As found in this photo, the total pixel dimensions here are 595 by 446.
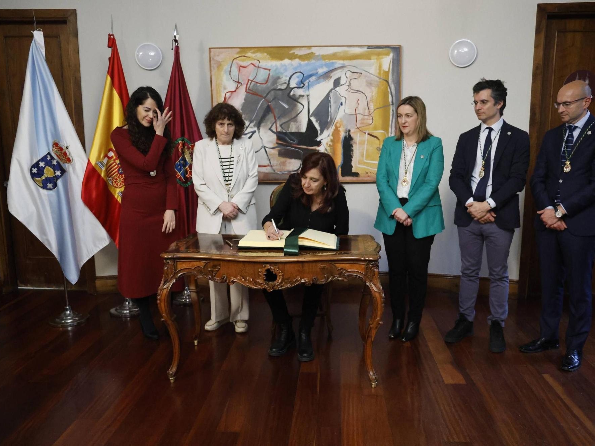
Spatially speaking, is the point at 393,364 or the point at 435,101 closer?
the point at 393,364

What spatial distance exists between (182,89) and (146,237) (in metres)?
1.34

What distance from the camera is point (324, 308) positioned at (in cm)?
346

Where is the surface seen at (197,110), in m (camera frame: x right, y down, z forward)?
(-0.85, -0.96, 3.94)

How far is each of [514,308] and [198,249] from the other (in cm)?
261

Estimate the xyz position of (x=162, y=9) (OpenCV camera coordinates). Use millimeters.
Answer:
(-1111, -1754, 3808)

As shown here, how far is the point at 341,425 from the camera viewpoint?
212 cm

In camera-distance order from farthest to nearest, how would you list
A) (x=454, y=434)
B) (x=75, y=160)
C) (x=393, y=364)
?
(x=75, y=160)
(x=393, y=364)
(x=454, y=434)

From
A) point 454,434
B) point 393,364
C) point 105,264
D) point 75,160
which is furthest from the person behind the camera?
point 105,264

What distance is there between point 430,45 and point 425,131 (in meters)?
1.24

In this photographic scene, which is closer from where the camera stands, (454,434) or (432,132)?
(454,434)

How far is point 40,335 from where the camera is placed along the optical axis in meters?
3.21

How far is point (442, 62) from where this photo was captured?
371 centimetres

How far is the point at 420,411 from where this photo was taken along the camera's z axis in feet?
7.28

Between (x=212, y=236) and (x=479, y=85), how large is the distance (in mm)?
1835

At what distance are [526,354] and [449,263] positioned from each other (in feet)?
4.36

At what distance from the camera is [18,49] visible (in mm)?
3934

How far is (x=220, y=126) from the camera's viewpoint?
3.04m

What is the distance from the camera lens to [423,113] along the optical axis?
281 centimetres

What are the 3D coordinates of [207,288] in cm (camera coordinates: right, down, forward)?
(-79, 58, 408)

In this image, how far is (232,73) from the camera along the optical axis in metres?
3.83

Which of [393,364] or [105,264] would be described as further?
[105,264]

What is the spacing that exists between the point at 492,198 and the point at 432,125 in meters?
1.26
